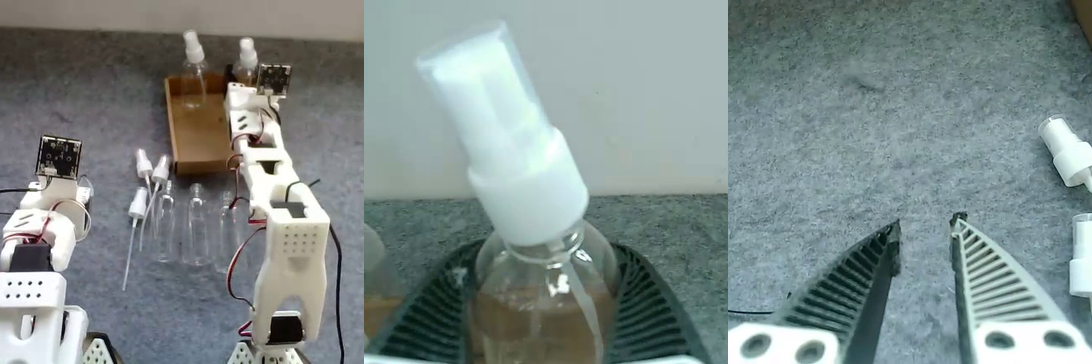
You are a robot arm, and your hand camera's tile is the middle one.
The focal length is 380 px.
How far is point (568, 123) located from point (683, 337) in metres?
0.193

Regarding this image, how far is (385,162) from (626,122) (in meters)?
0.180

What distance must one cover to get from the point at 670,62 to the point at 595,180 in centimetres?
9.7

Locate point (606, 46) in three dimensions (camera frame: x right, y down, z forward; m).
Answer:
(0.037, -0.083, 0.229)

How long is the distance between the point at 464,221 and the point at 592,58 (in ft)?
0.459

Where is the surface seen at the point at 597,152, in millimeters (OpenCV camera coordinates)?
(36, -21, 268)

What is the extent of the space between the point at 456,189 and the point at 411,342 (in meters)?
0.221

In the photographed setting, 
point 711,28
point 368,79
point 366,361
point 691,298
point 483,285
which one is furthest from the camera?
point 368,79

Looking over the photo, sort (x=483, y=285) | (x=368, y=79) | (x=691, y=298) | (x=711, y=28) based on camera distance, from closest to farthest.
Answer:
(x=483, y=285) < (x=691, y=298) < (x=711, y=28) < (x=368, y=79)

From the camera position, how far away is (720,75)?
0.231 meters

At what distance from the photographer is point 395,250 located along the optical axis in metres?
0.250

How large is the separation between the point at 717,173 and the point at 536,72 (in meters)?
0.146

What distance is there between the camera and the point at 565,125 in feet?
0.852

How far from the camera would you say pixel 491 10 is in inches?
8.84

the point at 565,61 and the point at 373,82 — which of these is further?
the point at 373,82

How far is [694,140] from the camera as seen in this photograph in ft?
0.841

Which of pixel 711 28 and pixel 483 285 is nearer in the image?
pixel 483 285

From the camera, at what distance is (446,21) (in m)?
0.231

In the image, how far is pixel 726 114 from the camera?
0.801ft

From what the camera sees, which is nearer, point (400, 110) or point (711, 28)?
point (711, 28)

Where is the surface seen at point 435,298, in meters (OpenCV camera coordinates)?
(-0.027, 0.028, 0.094)

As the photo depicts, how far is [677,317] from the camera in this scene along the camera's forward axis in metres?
0.085

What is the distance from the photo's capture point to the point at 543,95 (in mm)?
250
